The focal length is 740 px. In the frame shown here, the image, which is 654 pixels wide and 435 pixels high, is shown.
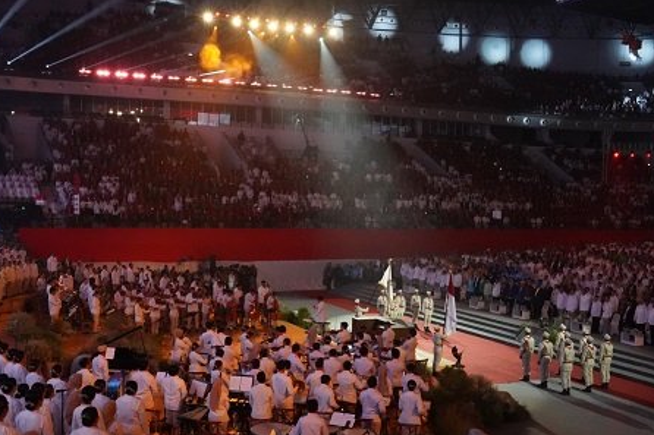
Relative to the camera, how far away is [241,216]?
97.3 feet

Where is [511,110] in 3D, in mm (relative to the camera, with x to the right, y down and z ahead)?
(12108, -7047, 49764)

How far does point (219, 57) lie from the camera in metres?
38.9

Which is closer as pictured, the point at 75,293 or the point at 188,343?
the point at 188,343

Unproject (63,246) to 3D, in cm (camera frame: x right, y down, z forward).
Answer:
(-924, 103, 2531)

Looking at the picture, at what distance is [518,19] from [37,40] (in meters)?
32.9

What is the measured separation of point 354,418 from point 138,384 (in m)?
3.07

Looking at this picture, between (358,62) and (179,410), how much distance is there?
130ft

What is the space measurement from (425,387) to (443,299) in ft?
43.9

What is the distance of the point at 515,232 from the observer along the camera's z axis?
3517cm

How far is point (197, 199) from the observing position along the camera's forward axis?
29582mm

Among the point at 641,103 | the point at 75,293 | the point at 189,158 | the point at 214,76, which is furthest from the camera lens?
the point at 641,103

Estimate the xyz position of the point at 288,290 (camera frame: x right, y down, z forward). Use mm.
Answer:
(-1606, 3015, 30110)

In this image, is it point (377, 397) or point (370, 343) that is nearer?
point (377, 397)

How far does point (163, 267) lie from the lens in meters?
26.0

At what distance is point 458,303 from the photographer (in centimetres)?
2605

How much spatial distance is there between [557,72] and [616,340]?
3704 centimetres

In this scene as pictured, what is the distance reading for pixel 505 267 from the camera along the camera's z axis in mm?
26888

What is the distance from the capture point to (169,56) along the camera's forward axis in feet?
134

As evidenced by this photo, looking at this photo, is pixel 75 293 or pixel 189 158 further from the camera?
pixel 189 158

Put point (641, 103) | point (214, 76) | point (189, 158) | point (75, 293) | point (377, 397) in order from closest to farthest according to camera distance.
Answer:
1. point (377, 397)
2. point (75, 293)
3. point (189, 158)
4. point (214, 76)
5. point (641, 103)

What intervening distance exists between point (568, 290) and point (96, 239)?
52.0 feet

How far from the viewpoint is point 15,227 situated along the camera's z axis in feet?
81.0
